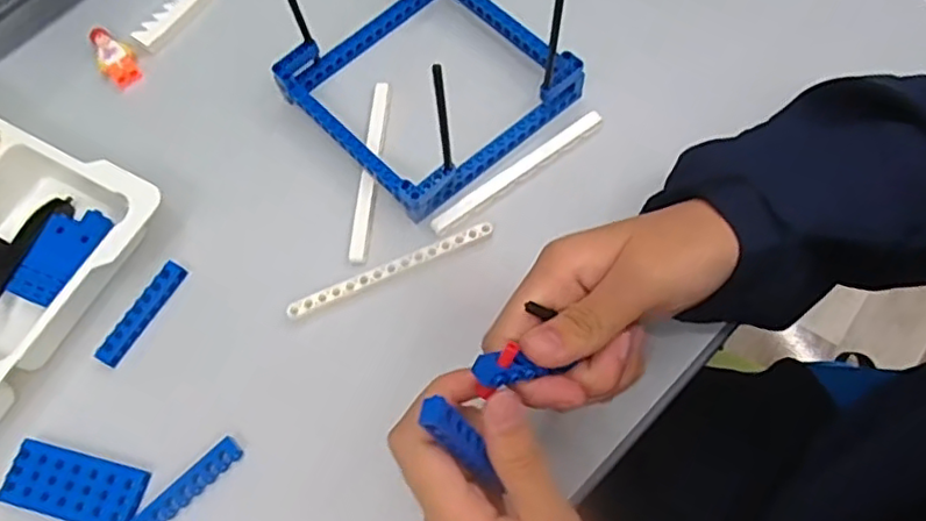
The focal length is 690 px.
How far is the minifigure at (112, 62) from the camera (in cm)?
43.0
